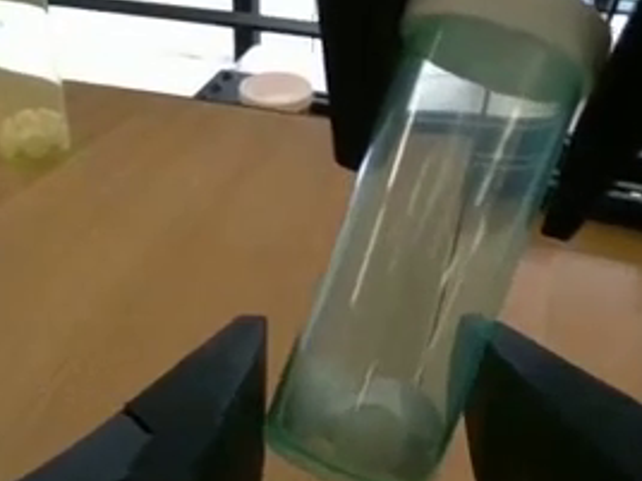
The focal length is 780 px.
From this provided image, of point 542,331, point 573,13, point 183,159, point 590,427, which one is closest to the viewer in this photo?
point 590,427

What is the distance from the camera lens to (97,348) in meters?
0.179

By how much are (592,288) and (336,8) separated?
37.2 centimetres

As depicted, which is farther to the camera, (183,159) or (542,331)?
(542,331)

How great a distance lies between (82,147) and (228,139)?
48 mm

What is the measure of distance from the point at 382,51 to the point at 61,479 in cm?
6.8

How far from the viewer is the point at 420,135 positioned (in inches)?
3.86

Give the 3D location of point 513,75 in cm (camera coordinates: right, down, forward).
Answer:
(2.4, -2.0, 9.6)

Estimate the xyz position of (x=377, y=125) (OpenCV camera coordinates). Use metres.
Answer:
(0.007, -0.015, 0.103)

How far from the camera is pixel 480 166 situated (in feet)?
0.318

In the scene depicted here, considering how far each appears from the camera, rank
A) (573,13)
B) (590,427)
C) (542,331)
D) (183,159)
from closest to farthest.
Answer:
(590,427) → (573,13) → (183,159) → (542,331)

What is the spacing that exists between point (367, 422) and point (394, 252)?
0.021m

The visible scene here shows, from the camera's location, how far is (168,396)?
0.078 meters

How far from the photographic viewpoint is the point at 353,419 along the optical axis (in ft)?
0.313

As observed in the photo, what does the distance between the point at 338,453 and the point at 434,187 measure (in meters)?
0.035

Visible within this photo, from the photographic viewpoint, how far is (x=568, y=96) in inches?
3.87

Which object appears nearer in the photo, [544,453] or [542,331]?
[544,453]

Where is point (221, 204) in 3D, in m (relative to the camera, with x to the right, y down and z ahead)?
(-0.030, -0.011, 0.231)

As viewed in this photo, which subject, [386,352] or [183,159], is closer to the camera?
[386,352]

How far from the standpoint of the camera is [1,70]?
0.762ft

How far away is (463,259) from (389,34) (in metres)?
0.032

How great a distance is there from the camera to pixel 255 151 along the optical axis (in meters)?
0.258

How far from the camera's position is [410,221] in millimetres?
98
